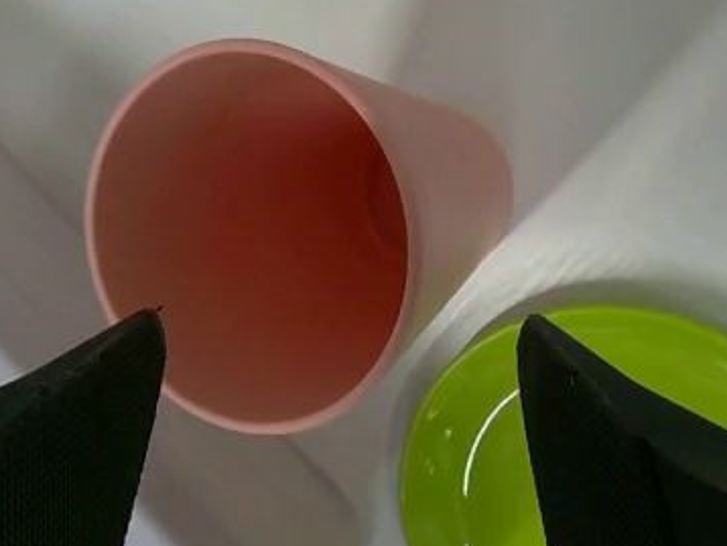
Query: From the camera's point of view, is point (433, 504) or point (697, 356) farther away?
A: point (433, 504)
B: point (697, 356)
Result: A
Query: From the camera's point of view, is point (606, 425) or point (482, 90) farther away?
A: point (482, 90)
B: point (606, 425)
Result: A
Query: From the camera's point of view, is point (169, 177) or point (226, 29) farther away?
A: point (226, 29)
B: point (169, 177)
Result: A
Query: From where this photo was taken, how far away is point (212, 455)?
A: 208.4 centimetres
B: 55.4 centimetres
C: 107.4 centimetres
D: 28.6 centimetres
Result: D
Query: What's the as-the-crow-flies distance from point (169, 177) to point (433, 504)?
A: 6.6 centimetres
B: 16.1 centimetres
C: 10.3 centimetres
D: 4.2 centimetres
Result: B
